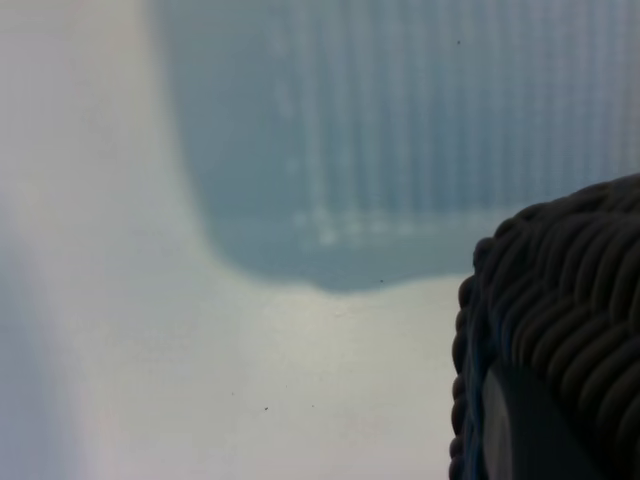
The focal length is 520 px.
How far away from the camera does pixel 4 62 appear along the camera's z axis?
5.23 inches

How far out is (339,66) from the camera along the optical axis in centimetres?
14.1

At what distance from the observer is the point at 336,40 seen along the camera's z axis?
138 mm

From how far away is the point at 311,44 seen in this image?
137 millimetres

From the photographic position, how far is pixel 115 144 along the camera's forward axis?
0.14 m

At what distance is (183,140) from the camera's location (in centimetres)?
14.5

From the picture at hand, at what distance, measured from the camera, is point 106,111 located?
0.460 ft

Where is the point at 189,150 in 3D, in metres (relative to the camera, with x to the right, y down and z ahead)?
(-0.039, -0.021, 0.146)

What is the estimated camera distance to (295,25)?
0.14 meters

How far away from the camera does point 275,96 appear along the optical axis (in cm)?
14.1

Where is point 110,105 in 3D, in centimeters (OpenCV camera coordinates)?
(-5.8, -3.2, 14.0)

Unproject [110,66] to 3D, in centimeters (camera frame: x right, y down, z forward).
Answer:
(-5.6, -4.2, 13.6)
